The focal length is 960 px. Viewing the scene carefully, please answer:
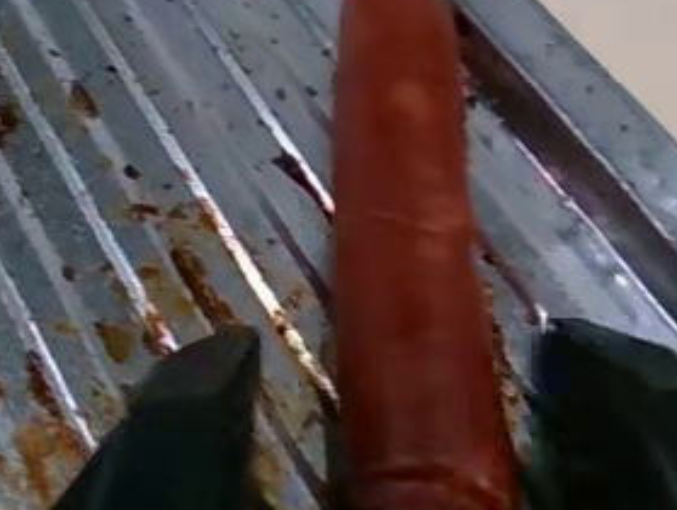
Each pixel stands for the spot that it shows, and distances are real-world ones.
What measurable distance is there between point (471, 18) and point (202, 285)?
0.052 m

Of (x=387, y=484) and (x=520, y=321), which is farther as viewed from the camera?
(x=520, y=321)

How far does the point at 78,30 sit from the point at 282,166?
3.9 centimetres

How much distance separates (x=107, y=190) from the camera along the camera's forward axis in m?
0.126

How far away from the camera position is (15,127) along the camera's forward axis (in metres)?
0.131

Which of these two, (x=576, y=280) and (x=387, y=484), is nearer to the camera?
(x=387, y=484)

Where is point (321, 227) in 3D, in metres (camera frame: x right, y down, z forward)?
(-0.002, -0.004, 0.123)

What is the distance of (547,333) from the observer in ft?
0.357

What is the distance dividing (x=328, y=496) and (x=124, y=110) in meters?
0.061

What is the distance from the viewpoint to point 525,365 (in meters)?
0.112

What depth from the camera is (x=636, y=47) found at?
0.450 ft

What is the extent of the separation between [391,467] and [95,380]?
0.040 metres

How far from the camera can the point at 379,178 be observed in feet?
0.355

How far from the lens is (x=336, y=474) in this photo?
0.346 feet

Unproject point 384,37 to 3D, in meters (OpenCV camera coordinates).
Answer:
(0.006, -0.027, 0.119)

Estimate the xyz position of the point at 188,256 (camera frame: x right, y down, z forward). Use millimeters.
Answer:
(-19, 0, 121)

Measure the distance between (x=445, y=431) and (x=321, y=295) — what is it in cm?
3.1

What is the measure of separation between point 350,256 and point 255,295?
1.7 cm

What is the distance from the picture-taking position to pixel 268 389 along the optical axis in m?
0.112

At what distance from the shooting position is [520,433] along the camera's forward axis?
10.6 cm
